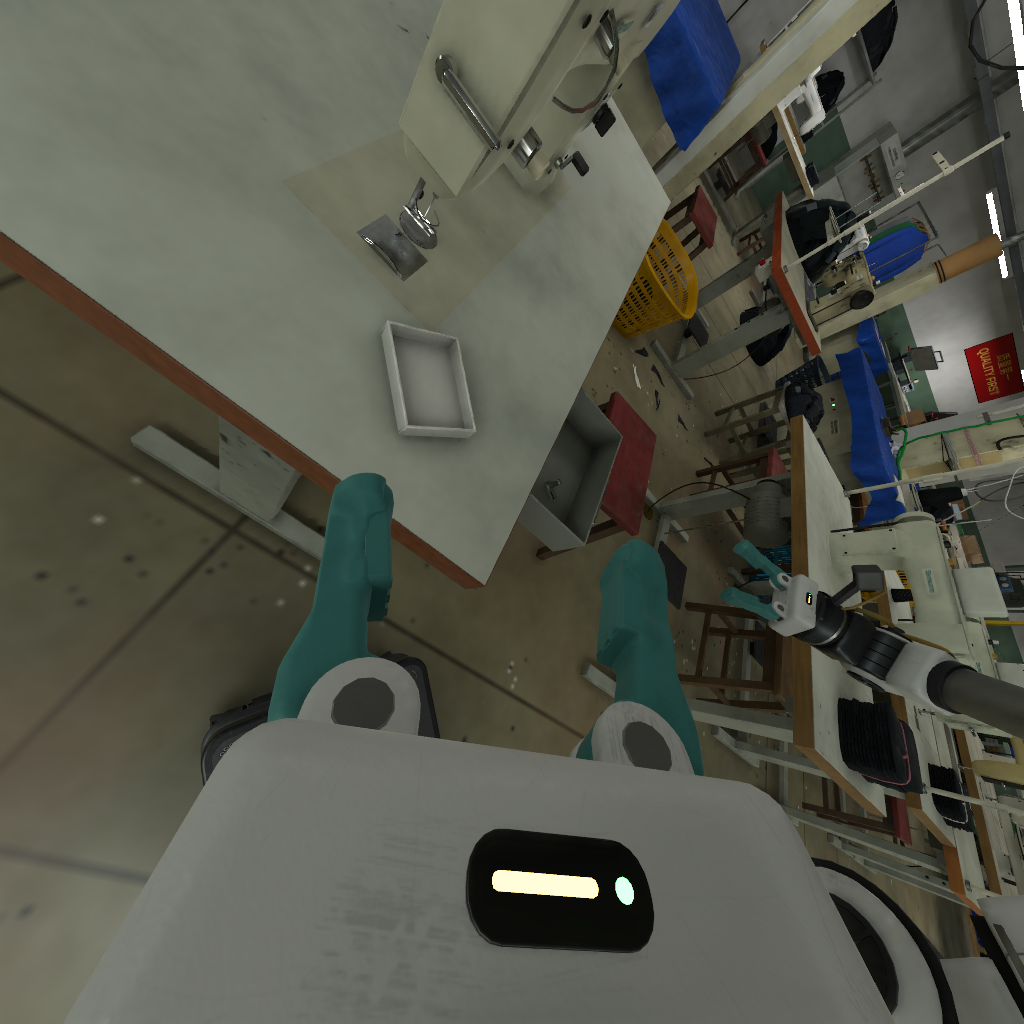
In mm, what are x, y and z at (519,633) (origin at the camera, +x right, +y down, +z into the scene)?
(27, 440, 1322)

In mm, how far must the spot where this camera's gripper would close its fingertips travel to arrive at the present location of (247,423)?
286

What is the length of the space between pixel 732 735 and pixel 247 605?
2.46 m

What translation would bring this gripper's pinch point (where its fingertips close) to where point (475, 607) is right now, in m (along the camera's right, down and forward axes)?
(-0.121, 0.315, 1.111)

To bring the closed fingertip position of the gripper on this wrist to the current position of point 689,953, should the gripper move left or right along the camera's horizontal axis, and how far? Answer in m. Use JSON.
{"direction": "right", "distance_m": 0.019}

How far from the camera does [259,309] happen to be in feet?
1.00

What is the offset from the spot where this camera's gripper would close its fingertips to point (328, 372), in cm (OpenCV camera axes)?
(-16.3, -13.3, 20.6)

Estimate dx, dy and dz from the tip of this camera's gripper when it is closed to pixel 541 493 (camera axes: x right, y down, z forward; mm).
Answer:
(54, -39, 513)

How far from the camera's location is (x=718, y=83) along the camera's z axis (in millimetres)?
1582

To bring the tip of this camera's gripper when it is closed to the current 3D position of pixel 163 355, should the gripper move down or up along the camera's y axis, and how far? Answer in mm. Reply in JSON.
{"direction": "up", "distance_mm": 120}

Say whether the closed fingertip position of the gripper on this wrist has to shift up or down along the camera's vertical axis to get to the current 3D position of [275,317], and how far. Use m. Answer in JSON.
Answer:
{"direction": "up", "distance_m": 0.173}

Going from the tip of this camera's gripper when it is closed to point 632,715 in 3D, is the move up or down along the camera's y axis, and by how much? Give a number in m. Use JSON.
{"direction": "down", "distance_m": 0.032}

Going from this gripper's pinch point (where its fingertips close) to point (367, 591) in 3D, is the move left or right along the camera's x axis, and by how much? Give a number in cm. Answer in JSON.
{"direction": "left", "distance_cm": 2.9}

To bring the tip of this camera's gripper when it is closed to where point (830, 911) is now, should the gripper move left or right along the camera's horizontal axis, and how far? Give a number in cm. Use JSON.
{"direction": "right", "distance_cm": 3.8}

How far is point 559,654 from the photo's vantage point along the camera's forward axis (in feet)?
4.65

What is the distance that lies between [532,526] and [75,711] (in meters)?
0.91

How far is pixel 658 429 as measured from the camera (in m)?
2.28

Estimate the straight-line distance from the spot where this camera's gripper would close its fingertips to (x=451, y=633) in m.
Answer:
1.12

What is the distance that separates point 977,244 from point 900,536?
6004 millimetres

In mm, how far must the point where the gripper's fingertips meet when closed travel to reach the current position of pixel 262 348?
303
